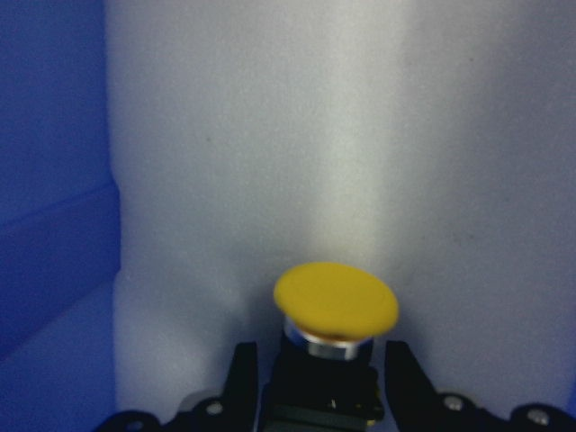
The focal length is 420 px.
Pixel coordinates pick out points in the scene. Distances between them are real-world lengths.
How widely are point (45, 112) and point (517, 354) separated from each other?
0.173m

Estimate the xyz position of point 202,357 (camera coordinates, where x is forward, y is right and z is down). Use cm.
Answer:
(16.2, -3.4, 5.5)

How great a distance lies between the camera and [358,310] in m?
0.129

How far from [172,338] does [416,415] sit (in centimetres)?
9.2

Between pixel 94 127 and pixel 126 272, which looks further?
pixel 126 272

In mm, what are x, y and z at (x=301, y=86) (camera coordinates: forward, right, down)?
(137, 4, -42)

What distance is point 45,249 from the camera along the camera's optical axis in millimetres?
112

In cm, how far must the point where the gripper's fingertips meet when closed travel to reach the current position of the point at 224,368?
3.7

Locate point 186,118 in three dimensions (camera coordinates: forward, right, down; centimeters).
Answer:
(14.1, -3.5, -3.3)

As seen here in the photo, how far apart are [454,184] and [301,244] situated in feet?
0.184

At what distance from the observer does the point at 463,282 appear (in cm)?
14.9

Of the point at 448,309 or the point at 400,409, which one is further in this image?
the point at 448,309

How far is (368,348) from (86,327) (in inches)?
3.66

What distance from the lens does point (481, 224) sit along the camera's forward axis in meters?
0.144

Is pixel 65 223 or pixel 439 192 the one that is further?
pixel 439 192

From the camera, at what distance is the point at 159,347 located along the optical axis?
162mm

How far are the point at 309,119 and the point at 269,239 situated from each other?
44 millimetres

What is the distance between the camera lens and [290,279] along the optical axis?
13.9 cm

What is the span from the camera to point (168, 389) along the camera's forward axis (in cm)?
16.6

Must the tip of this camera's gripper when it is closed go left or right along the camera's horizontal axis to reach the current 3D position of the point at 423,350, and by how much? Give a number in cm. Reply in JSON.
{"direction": "right", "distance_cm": 3.8}

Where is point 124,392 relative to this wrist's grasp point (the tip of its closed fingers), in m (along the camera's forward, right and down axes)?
(0.007, -0.078, 0.013)

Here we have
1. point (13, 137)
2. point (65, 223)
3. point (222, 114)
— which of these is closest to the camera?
point (13, 137)

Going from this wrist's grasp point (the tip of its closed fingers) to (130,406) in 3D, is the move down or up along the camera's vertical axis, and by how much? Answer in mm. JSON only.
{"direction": "down", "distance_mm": 19}

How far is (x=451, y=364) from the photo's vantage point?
0.157 meters

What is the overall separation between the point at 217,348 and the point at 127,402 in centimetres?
4.5

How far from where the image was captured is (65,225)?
0.119 metres

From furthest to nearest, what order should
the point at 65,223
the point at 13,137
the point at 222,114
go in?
the point at 222,114 → the point at 65,223 → the point at 13,137
